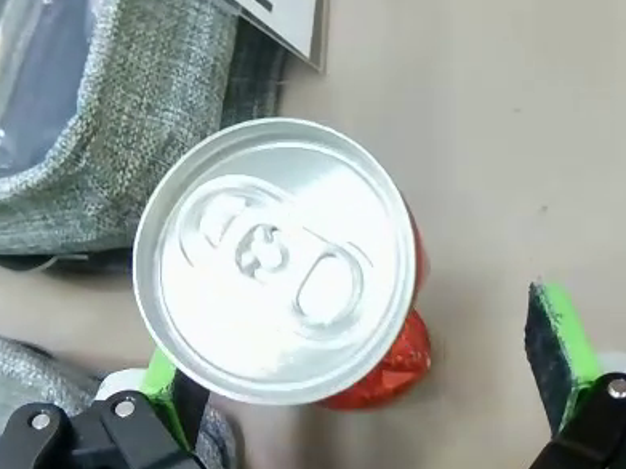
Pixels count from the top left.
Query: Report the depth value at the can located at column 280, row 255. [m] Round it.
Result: Looks like 0.10 m.
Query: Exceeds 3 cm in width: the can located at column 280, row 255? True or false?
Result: true
